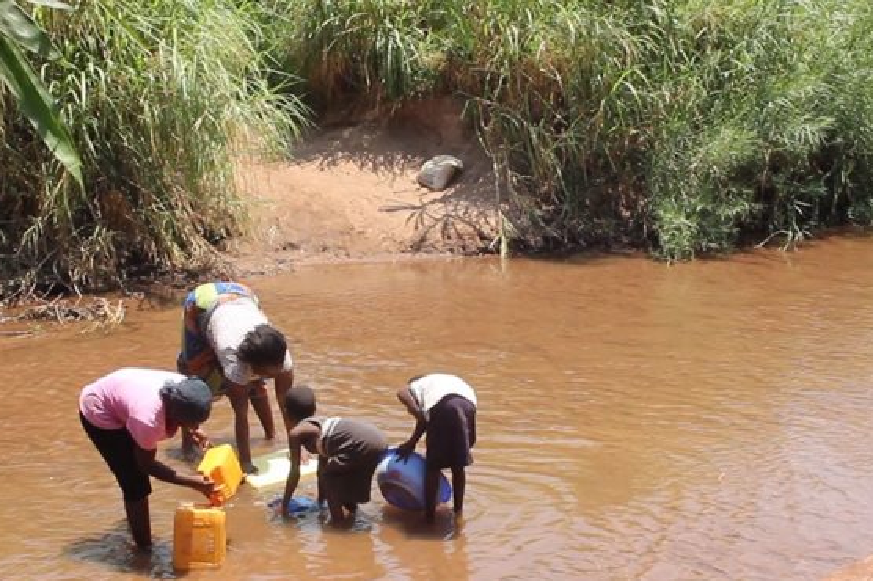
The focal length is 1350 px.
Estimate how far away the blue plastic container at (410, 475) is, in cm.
577.0
